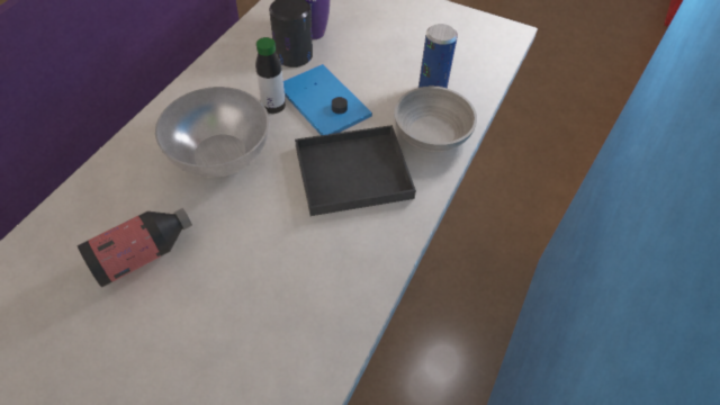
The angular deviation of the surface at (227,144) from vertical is 90 deg.
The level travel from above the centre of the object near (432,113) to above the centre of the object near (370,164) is 164 millimetres.
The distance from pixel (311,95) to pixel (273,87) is 86 millimetres.
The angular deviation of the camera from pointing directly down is 37 deg.
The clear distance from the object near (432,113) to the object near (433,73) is 7 millimetres.
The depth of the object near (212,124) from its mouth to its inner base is 66 millimetres.
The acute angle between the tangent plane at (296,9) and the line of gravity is 89 deg.
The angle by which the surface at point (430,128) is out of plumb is 90 deg.
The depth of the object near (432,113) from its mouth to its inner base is 43 millimetres.
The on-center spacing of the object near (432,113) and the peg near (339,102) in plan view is 168 millimetres.
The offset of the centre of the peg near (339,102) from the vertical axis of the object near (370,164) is 141 millimetres.
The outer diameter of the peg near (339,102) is 29 millimetres.
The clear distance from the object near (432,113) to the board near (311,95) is 49 millimetres.
